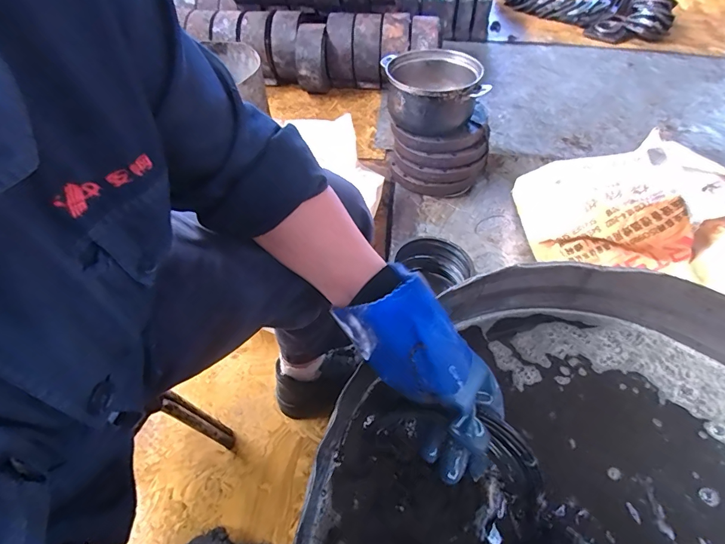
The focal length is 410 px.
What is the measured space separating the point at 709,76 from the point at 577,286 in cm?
132.7

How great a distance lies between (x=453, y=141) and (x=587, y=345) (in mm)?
584

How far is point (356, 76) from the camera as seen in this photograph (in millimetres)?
1316

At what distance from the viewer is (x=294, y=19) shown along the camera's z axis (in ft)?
4.09

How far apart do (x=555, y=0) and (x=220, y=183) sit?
1895mm

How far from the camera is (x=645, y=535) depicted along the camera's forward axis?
367 millimetres

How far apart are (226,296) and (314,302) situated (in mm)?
90

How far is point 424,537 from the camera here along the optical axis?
14.52 inches

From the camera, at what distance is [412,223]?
3.171ft

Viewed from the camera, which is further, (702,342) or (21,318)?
(702,342)

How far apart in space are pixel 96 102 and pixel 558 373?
1.579 ft

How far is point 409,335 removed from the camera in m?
0.34

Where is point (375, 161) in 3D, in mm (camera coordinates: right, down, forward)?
(37, -308, 1134)

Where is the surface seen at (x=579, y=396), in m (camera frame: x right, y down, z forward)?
(0.234, 0.134, 0.439)

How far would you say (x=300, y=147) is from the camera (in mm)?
359

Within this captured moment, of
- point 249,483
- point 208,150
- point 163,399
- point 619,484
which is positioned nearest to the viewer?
point 208,150

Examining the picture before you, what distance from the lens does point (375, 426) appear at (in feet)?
1.41

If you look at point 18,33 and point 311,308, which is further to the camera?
point 311,308

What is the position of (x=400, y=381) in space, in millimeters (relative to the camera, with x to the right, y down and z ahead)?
(34, 99, 367)

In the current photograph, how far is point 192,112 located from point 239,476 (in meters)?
0.60

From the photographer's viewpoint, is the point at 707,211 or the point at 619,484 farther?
the point at 707,211

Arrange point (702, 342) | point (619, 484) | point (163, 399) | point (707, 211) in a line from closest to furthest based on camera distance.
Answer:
point (619, 484) → point (702, 342) → point (163, 399) → point (707, 211)

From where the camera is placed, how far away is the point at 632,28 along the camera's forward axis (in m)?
1.49
